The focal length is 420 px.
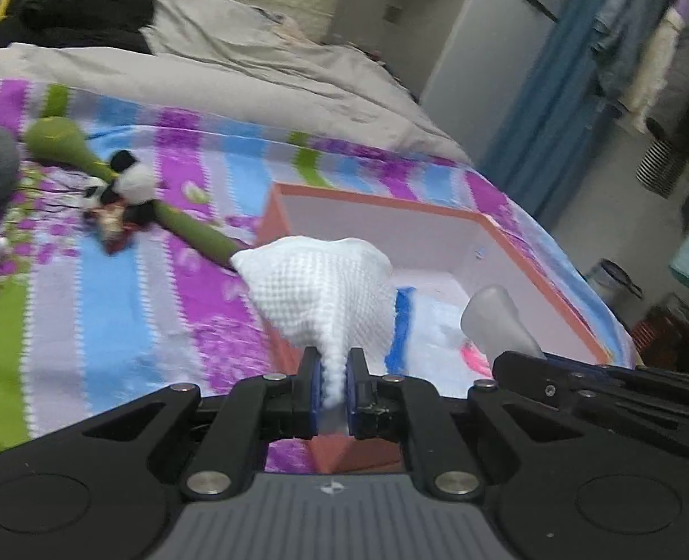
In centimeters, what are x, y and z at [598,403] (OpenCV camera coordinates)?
(8.4, 4.2, 11.8)

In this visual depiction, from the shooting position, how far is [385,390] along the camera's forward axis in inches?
4.14

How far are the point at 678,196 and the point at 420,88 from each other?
1519mm

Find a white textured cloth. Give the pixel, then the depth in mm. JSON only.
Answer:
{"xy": [324, 284], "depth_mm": 173}

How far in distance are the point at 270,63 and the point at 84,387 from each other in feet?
3.187

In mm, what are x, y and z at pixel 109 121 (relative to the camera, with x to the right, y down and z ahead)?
(-411, -274, 619)

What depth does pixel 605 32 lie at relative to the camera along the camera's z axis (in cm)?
113.5

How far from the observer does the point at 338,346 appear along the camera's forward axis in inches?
5.89

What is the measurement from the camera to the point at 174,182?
59.4 centimetres

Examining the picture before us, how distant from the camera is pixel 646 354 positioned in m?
1.433

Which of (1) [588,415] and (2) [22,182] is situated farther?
(2) [22,182]

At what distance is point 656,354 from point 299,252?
6.013 feet

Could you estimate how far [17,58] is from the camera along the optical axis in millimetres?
529

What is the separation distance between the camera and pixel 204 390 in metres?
0.372

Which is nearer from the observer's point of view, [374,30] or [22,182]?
[22,182]

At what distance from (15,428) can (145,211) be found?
31.6 centimetres

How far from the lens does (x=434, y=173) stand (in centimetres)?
93.3
